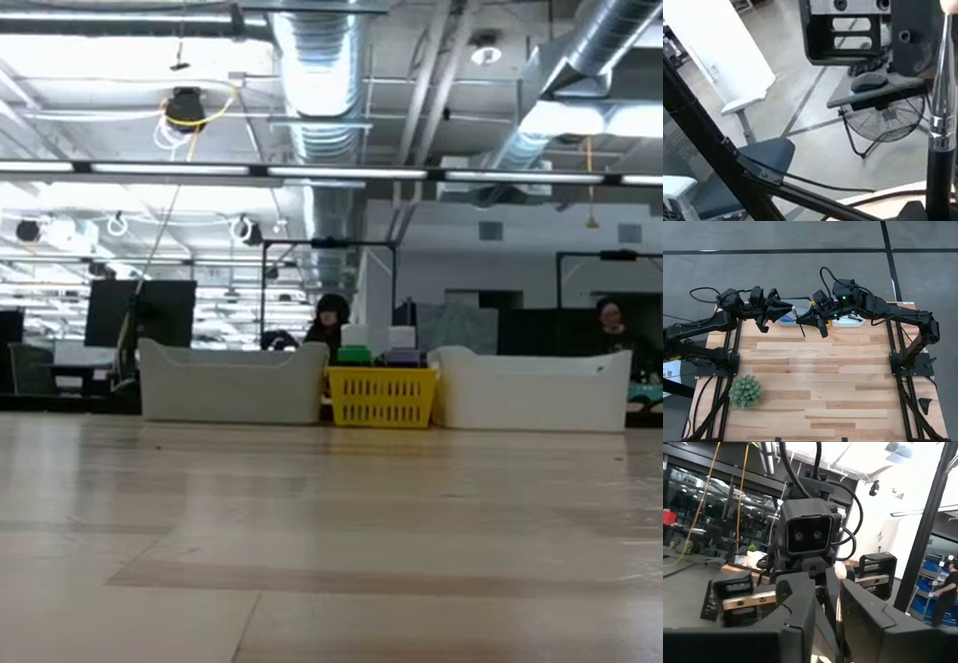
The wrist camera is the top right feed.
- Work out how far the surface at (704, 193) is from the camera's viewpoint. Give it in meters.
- I'd say 2.018 m.
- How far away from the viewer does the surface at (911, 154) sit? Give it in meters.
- Maybe 2.301 m.
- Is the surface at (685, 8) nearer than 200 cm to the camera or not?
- No
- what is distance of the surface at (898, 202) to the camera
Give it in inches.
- Close to 29.3 in.
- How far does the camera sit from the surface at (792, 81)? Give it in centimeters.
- Approximately 465.6 cm.
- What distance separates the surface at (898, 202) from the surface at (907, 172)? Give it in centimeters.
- About 148.5 cm.
